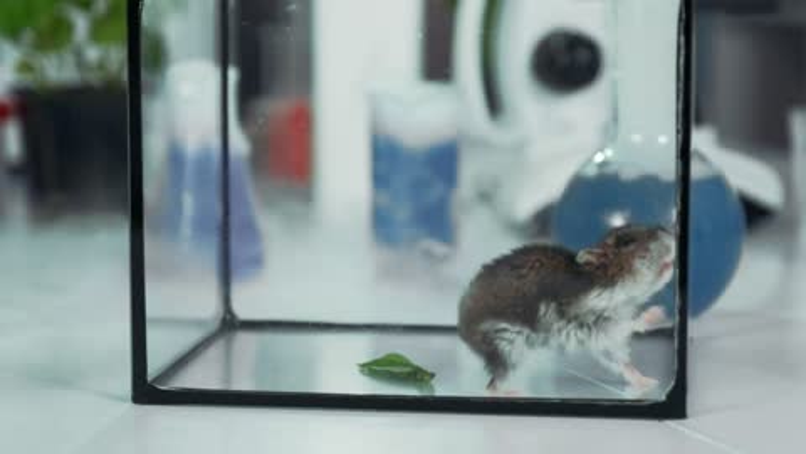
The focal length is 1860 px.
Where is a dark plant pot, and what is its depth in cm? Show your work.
Location: (76, 148)
Edges: (62, 89), (89, 209)
Size in the image = √((89 - 62)² + (209 - 89)²) = 123 px
Physical size ≈ 10.1 cm
Depth = focal length × physical size / size in the image = 1860 × 10.1 / 123 = 152.7 cm
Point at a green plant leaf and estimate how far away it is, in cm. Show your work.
Location: (397, 370)
Edges: (358, 365), (435, 375)
Size in the image = √((435 - 358)² + (375 - 365)²) = 78 px
Physical size ≈ 3.7 cm
Depth = focal length × physical size / size in the image = 1860 × 3.7 / 78 = 88.2 cm
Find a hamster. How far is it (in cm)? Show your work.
Location: (568, 301)
Edges: (459, 332), (672, 273)
Size in the image = √((672 - 459)² + (332 - 273)²) = 221 px
Physical size ≈ 10.1 cm
Depth = focal length × physical size / size in the image = 1860 × 10.1 / 221 = 85.0 cm
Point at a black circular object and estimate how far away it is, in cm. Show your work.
Location: (566, 61)
Edges: (533, 64), (600, 58)
Size in the image = √((600 - 533)² + (64 - 58)²) = 67 px
Physical size ≈ 4.8 cm
Depth = focal length × physical size / size in the image = 1860 × 4.8 / 67 = 133.3 cm
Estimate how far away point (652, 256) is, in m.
0.850
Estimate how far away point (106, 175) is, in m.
1.567
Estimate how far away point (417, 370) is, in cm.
87.5
